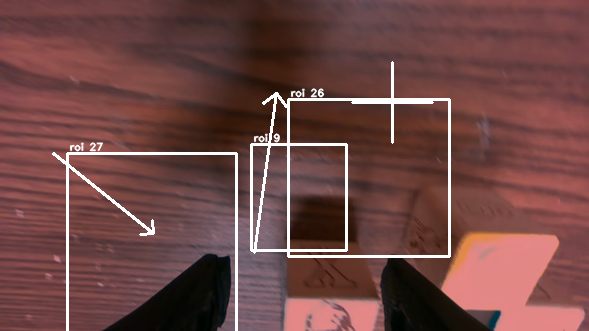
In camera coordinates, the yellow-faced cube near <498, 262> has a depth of 92 mm.
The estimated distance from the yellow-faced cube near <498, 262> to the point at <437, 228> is 19 mm.
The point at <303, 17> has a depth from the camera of 90 mm.
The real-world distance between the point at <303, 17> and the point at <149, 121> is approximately 60 mm.
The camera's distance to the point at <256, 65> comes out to 94 mm.
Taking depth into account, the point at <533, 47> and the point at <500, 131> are 29 mm apart.
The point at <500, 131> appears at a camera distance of 107 mm.
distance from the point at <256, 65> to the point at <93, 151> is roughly 64 mm
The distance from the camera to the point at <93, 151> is 103 mm.
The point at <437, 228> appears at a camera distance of 100 mm.
